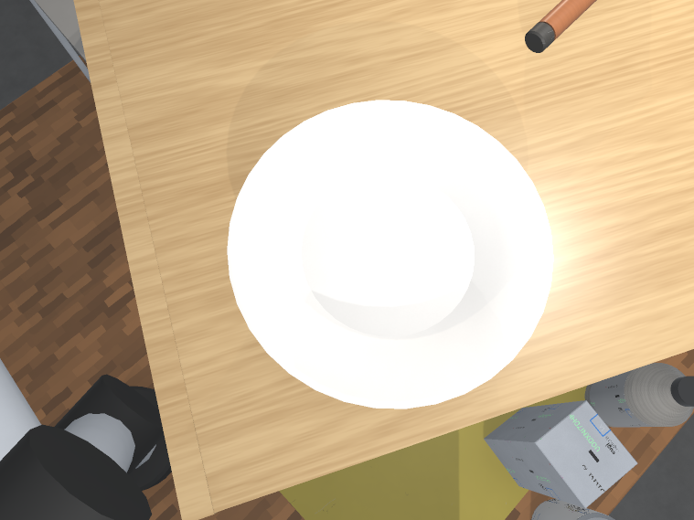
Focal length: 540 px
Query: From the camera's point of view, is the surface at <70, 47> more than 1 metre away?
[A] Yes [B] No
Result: B
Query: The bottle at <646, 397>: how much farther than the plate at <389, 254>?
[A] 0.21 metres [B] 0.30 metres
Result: B
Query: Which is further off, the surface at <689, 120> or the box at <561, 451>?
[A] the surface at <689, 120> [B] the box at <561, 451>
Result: B
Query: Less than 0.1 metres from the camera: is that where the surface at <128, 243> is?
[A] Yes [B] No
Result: B
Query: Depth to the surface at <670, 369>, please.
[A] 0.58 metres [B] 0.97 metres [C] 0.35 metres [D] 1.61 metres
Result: A
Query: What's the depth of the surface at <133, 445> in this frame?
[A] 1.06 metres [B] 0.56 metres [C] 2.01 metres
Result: B
